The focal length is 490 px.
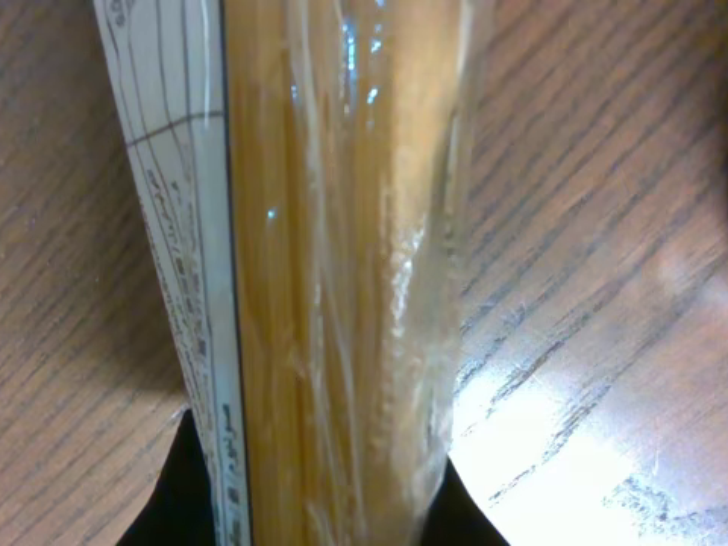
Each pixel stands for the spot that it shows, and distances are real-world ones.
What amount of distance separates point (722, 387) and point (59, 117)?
0.502ft

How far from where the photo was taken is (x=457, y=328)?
0.108m

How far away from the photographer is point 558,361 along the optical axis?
111 mm

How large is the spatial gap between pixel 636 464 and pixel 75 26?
153 millimetres

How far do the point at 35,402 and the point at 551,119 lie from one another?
0.424 feet

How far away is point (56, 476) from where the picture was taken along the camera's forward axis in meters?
0.112

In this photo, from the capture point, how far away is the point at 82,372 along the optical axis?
0.107 meters

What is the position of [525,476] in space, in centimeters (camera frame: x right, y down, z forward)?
(3.7, 4.7, 11.6)

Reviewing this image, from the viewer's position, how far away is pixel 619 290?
10.8 centimetres

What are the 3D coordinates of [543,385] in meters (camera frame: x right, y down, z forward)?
(0.039, 0.025, 0.112)

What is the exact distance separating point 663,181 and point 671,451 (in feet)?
0.198

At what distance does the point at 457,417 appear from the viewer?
0.113m

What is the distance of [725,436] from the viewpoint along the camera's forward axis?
0.380ft

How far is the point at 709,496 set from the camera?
0.119 metres

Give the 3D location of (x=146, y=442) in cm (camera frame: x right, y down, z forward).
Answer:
(-5.1, 4.0, 11.1)

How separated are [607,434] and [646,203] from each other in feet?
0.169

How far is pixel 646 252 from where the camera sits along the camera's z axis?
10.7 cm
